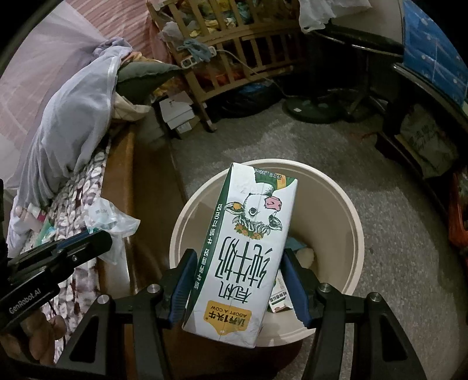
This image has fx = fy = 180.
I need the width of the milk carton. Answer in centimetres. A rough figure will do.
5cm.
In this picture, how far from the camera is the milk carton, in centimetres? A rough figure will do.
10cm.
